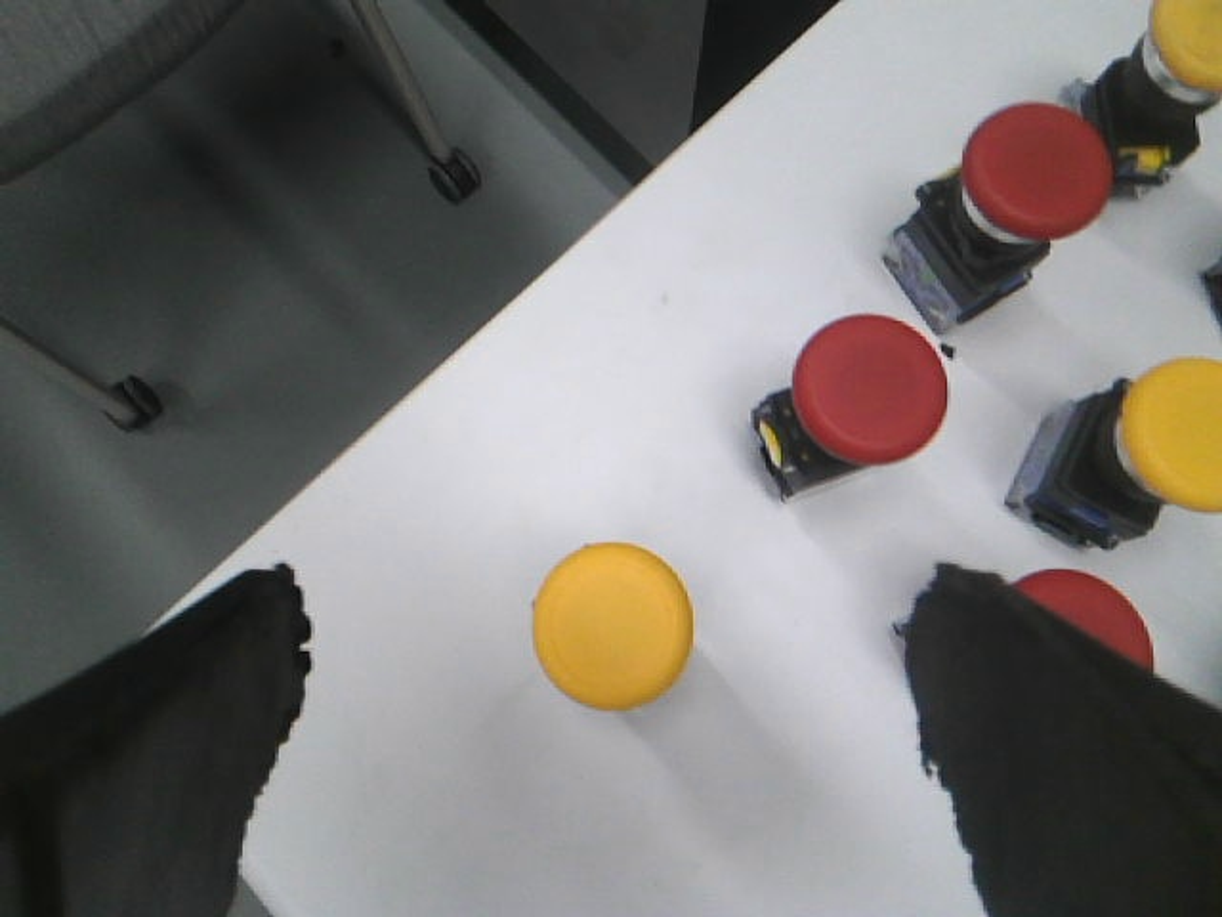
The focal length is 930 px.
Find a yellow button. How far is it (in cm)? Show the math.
Position in the image: (613, 610)
Opposite edges: (613, 543), (613, 709)
Size in the image = 709 - 543 = 166 px
Actual size ≈ 3.8 cm
Depth = focal length * actual size / size in the image = 930 * 3.8 / 166 = 21.3 cm
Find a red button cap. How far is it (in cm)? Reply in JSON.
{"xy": [1075, 597], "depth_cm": 22.0}
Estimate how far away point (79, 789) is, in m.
0.066
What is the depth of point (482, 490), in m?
0.302
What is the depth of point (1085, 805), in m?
0.079
